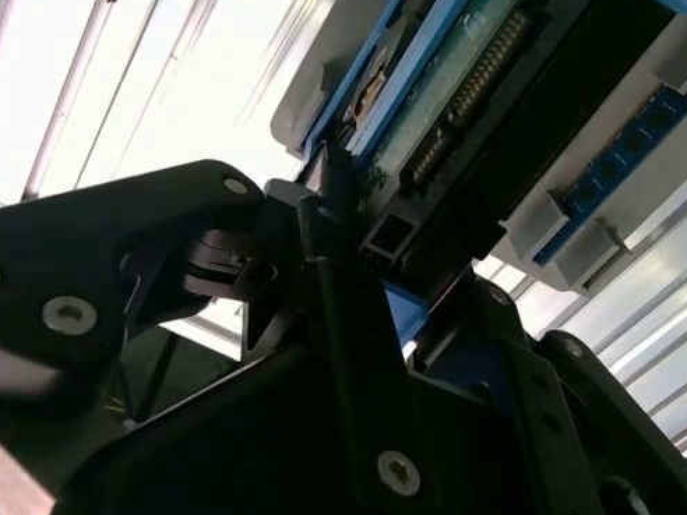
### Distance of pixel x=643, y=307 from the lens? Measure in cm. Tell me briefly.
It's roughly 35.6cm from the lens.

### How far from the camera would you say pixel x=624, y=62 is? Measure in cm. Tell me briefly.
Around 9.5cm.

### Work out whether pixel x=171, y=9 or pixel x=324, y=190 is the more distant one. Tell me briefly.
Pixel x=171, y=9 is the more distant one.

